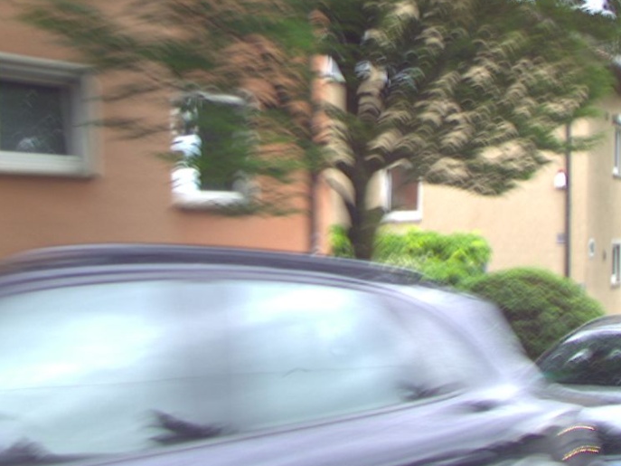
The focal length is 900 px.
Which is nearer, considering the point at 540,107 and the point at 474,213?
the point at 540,107

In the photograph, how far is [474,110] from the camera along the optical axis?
8.77 metres

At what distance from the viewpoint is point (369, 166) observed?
304 inches

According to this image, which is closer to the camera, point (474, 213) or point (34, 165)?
point (34, 165)

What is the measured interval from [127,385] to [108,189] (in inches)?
248

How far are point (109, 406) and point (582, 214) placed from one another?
65.1 ft

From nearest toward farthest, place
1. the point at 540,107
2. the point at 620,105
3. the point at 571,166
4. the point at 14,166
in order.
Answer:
the point at 540,107
the point at 14,166
the point at 571,166
the point at 620,105

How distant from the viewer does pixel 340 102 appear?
6.99 meters

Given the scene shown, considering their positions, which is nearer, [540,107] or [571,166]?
[540,107]

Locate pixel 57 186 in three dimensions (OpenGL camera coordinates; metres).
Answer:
(-2.75, 0.48, -9.53)

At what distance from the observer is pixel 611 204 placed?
2279 centimetres

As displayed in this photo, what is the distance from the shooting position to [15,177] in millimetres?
9156

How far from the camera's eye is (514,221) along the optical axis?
22164 mm

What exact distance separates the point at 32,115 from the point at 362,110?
518 cm

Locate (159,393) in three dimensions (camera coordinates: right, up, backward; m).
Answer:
(-0.68, -0.69, -3.91)

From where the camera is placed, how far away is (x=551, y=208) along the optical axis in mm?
21707

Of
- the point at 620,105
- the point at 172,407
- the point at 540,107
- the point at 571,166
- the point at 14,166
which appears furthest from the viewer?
the point at 620,105

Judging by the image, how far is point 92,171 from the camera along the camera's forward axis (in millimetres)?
9905

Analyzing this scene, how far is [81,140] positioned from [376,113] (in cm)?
365

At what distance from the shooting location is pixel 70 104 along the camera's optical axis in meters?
10.0

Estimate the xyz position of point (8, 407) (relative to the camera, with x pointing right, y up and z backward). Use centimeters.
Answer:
(-119, -66, -339)

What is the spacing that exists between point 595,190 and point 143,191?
13.9 meters

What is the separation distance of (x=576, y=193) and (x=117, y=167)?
1393 cm
